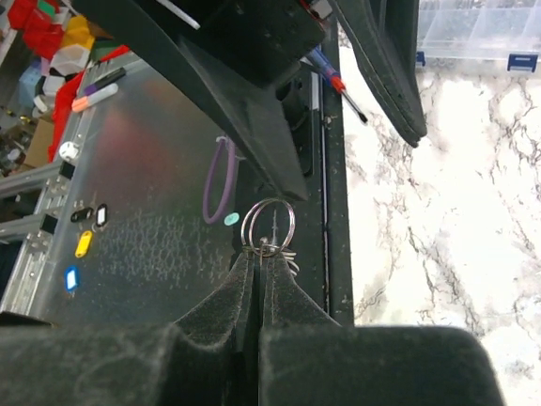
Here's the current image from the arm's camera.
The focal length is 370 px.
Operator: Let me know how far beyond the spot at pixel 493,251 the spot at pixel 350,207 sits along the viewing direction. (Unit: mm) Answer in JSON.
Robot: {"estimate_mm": 90}
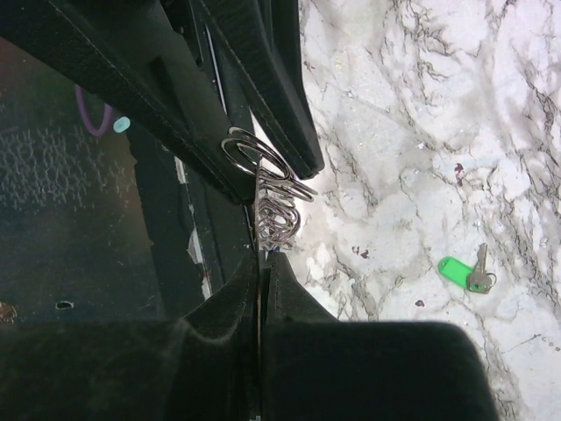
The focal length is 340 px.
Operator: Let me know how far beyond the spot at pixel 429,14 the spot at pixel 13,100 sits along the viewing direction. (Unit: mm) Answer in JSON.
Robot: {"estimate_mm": 77}
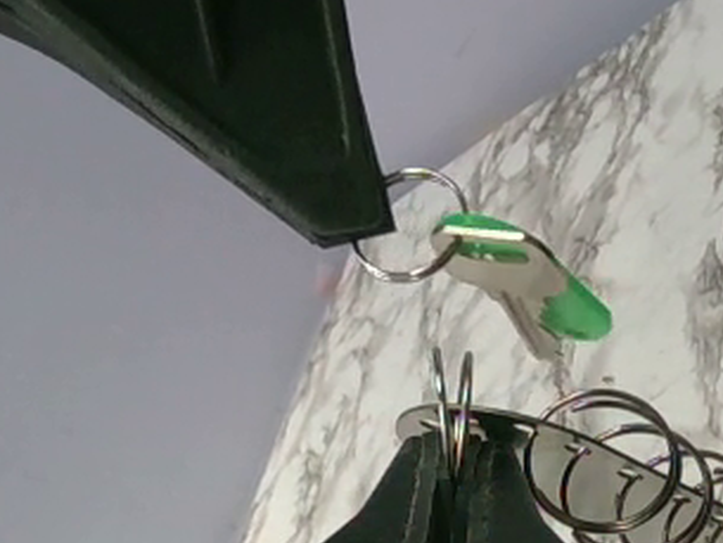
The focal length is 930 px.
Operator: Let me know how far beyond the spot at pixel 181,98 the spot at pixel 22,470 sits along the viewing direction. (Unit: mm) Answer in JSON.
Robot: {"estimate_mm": 590}
